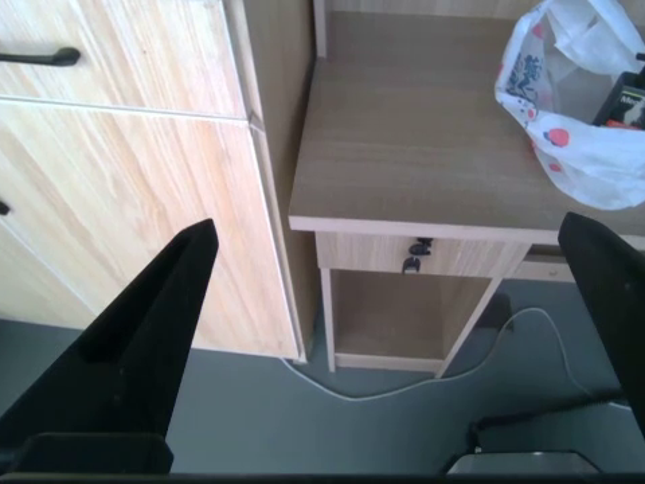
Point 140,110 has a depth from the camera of 19.6 inches.
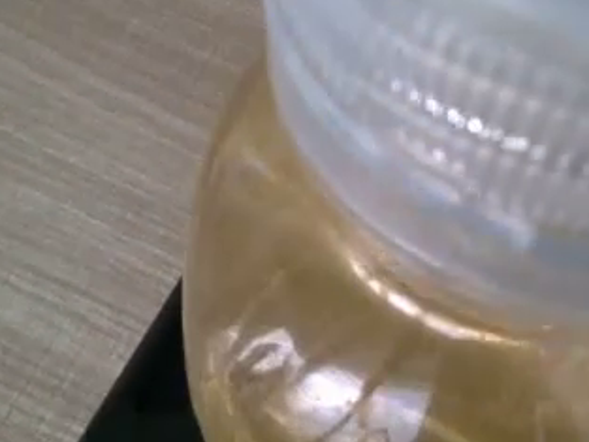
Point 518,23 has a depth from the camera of 9.3 inches.
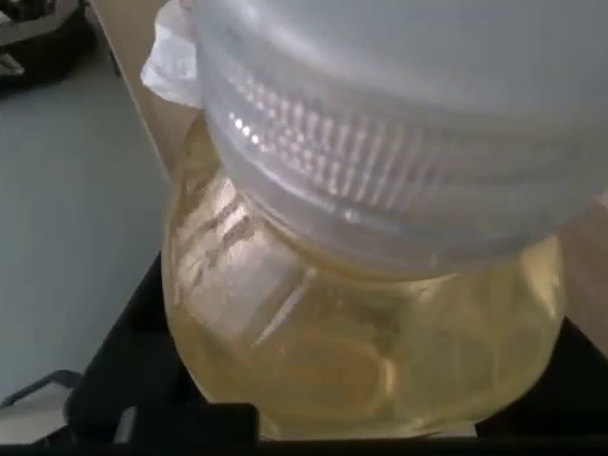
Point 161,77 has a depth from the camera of 23.0 inches.
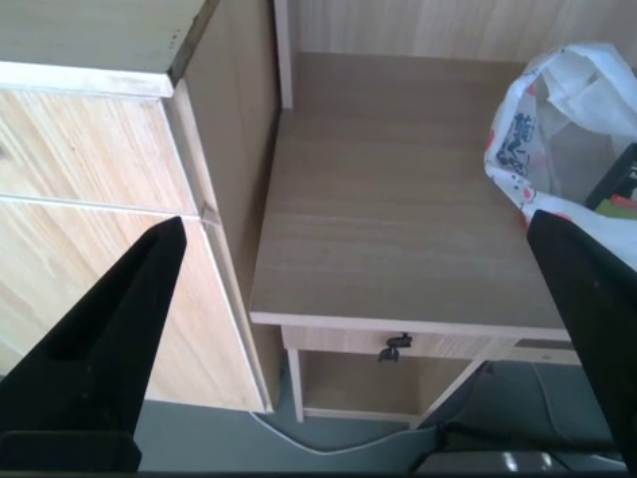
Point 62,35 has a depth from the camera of 12.0 inches.
